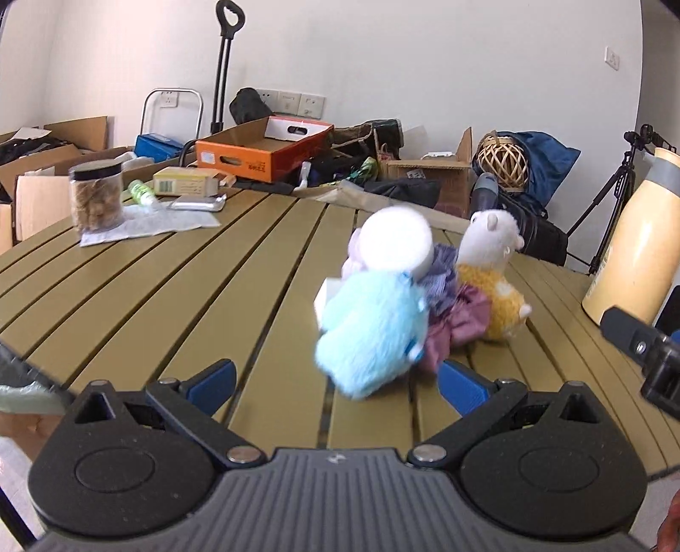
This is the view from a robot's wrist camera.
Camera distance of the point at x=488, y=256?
11.7 inches.
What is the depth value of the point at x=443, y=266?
9.9 inches.
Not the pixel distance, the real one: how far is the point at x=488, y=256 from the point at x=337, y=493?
11.8 inches.
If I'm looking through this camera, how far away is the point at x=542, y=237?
30.9 inches.
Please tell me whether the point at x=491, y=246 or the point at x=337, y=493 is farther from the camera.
The point at x=491, y=246.
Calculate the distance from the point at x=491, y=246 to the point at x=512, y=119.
40.7 inches.
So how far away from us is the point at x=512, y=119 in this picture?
38.0 inches.
